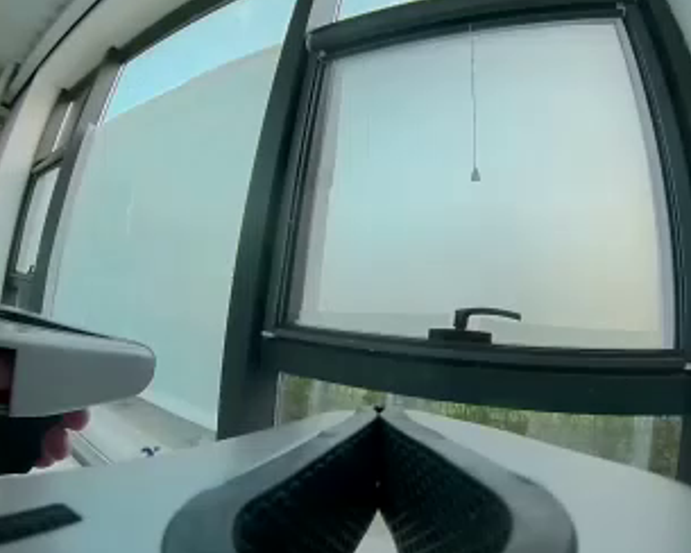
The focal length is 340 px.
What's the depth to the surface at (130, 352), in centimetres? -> 13.6 cm
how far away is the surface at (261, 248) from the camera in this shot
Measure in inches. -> 30.1 in
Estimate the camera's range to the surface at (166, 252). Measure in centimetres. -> 109.8 cm
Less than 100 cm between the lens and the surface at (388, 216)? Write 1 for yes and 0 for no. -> 1
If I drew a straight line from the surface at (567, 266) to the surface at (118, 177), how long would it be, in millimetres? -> 1727 mm
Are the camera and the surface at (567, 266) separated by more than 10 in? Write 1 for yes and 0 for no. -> 1
